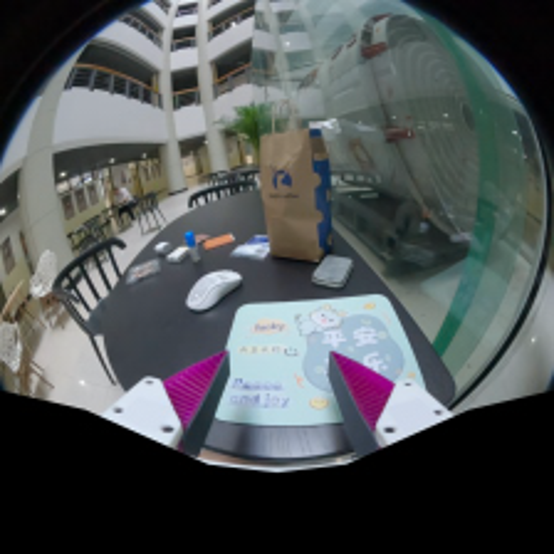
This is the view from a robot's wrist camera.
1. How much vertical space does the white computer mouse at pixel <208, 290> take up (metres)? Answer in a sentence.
I'd say 0.031 metres.
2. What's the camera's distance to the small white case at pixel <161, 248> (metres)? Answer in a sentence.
That's 0.655 metres.
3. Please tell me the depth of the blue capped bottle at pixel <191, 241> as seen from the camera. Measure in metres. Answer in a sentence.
I'd say 0.545 metres.
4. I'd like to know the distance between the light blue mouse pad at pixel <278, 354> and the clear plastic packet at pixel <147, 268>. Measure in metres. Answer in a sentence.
I get 0.501 metres.
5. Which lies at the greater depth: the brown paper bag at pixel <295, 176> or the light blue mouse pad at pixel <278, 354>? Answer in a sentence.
The brown paper bag is more distant.
